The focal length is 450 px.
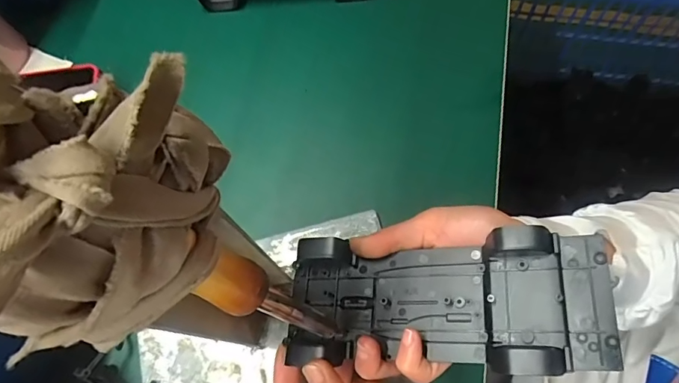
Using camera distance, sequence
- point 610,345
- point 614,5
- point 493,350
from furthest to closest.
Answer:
point 614,5 > point 493,350 > point 610,345

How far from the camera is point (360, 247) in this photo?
28.8 centimetres

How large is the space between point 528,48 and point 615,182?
0.380 m

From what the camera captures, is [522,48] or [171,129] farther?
[522,48]

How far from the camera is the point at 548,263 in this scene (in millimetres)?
242

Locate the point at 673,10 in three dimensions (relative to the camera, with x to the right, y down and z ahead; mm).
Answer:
(707, -381, 901)

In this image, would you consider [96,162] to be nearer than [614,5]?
Yes

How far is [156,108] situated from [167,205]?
0.027 metres

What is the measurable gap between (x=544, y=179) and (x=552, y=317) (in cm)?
92.7

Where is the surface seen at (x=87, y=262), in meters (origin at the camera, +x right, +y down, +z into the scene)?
(-0.064, 0.018, 0.118)

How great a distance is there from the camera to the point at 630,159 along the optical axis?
1.013m

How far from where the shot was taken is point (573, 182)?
1.040 metres

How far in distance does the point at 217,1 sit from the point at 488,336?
0.396 metres

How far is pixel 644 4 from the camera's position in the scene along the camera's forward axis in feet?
2.963

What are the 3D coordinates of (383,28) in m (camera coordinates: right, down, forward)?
(0.049, -0.174, 0.482)

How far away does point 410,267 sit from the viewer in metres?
0.281

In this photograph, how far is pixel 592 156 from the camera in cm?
105.2

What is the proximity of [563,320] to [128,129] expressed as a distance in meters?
0.222

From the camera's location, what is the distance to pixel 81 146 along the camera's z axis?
103 mm

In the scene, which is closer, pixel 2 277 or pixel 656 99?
pixel 2 277

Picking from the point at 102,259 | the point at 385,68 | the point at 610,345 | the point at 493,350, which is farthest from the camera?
the point at 385,68

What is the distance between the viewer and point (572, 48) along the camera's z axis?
103.8 cm

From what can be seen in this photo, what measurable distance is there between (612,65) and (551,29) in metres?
0.208
